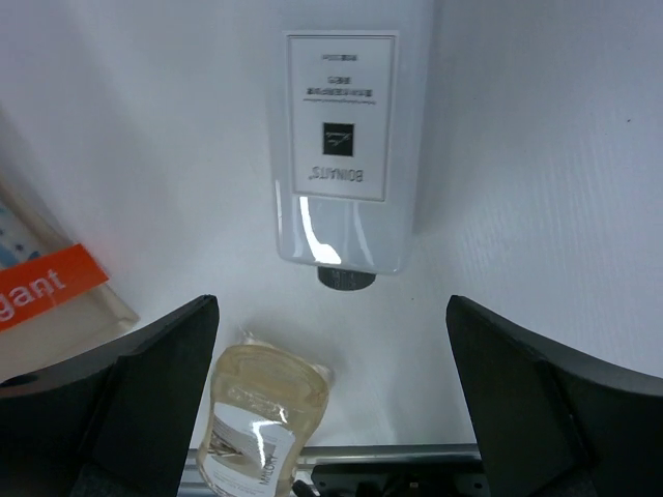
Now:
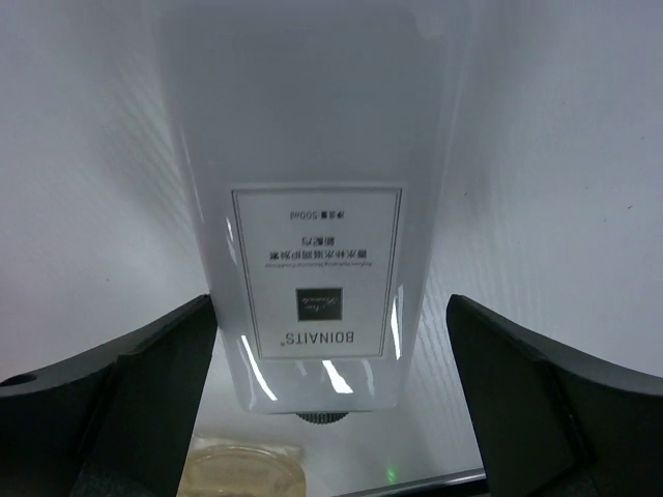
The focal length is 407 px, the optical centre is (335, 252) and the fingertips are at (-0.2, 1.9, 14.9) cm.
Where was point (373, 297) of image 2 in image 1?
[376, 136]
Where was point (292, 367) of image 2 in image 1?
[316, 204]
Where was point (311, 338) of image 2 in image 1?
[331, 173]
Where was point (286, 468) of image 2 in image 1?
[315, 386]
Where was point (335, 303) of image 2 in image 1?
[349, 139]
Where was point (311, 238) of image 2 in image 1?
[335, 77]
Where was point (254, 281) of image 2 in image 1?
[295, 115]
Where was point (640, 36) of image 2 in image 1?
out of view
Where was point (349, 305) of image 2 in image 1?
[359, 143]
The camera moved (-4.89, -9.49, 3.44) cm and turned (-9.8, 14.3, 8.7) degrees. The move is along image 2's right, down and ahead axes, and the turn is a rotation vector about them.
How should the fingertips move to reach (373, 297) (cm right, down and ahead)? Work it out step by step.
In image 1: (376, 136)
Lens distortion: small
Corrected for the turn = (376, 136) rotated by (9.8, -14.3, -8.7) degrees = (248, 57)
Shift in y = 57 - 297 = -240 px
Pixels from centre = 57 - 252 = -195 px
Depth = (focal length * move down - pixels from centre * move ahead) / shift = (407 * (-9.49) - (-195) * 3.44) / (-240) = (-3862.43 - (-670.8)) / (-240) = -3191.63 / (-240) = 13.3 cm
Right of the camera = (x - centre x) * depth / focal length = (373 - 335) * 13.3 / 407 = 1.2 cm
Down from the camera = (y - centre y) * depth / focal length = (297 - 252) * 13.3 / 407 = 1.5 cm
Offset = (right, down, depth) - fingertips = (1.2, 1.5, 13.3) - (-0.2, 1.9, 14.9) = (1.4, -0.4, -1.6) cm
Between the fingers? maybe
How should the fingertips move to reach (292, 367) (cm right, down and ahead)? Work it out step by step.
In image 1: (316, 204)
Lens distortion: small
Corrected for the turn = (316, 204) rotated by (9.8, -14.3, -8.7) degrees = (195, 139)
Shift in y = 139 - 367 = -228 px
Pixels from centre = 139 - 252 = -113 px
Depth = (focal length * move down - pixels from centre * move ahead) / shift = (407 * (-9.49) - (-113) * 3.44) / (-228) = (-3862.43 - (-388.72)) / (-228) = -3473.71 / (-228) = 15.2 cm
Right of the camera = (x - centre x) * depth / focal length = (292 - 335) * 15.2 / 407 = -1.6 cm
Down from the camera = (y - centre y) * depth / focal length = (367 - 252) * 15.2 / 407 = 4.3 cm
Offset = (right, down, depth) - fingertips = (-1.6, 4.3, 15.2) - (-0.2, 1.9, 14.9) = (-1.4, 2.4, 0.3) cm
Between the fingers? maybe
